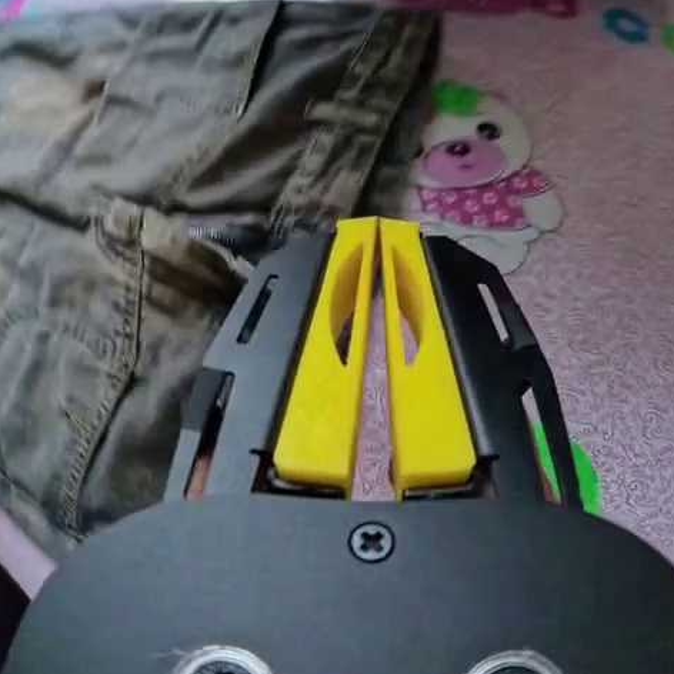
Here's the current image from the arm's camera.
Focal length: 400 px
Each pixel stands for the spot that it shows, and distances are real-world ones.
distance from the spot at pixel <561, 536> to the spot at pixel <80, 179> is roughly 37.5 centimetres
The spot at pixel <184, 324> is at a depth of 24.1 centimetres.
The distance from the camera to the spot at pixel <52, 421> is 25.4 centimetres.
